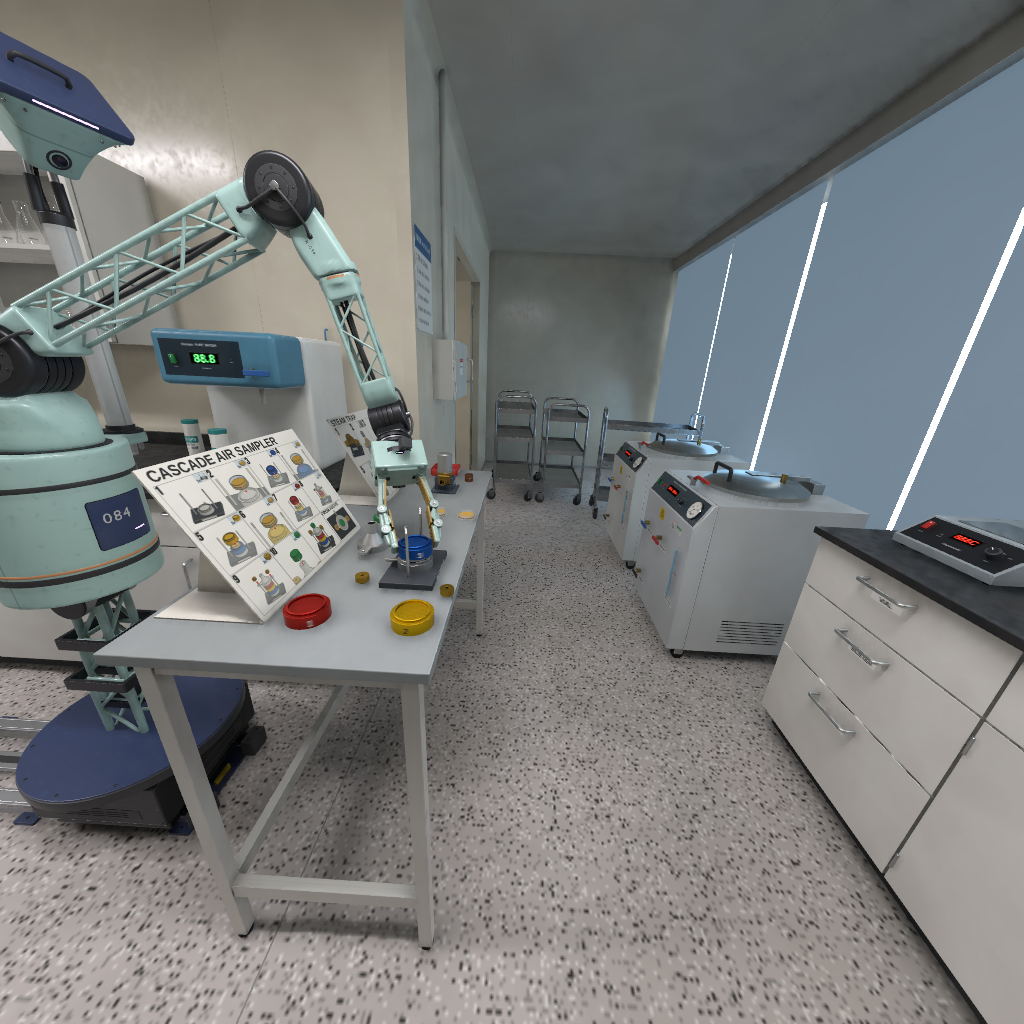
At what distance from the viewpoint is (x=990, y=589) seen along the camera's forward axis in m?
0.903

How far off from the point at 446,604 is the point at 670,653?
155.6 cm

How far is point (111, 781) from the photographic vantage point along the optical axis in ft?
3.189

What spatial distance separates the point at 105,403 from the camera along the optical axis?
101.2 cm

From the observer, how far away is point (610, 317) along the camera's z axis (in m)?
4.753

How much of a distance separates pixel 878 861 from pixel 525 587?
1707 mm

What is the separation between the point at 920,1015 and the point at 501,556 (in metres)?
2.303

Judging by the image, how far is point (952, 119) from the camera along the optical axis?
1627mm

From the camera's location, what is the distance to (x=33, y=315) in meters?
0.761

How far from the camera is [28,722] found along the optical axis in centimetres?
135.0

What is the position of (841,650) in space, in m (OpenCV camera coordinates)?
(0.991, 0.416, 1.156)

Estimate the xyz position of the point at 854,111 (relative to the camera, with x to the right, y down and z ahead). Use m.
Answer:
(1.711, -2.000, 1.921)

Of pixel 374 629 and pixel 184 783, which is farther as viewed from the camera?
pixel 184 783

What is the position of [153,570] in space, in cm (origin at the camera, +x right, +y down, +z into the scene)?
(-93.6, 15.3, 100.4)

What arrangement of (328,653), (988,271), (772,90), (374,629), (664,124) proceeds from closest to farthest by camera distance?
(328,653) → (374,629) → (988,271) → (772,90) → (664,124)

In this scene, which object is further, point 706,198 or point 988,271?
point 706,198

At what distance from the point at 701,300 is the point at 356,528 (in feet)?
14.069

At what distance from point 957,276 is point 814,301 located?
0.844m

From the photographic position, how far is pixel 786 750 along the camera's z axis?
4.692 ft

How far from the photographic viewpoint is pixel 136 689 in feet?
3.634

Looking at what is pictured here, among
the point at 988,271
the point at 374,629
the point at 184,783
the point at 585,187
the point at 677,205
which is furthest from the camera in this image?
the point at 677,205

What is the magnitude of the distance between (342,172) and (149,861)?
7.649 feet

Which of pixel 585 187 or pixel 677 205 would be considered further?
pixel 677 205
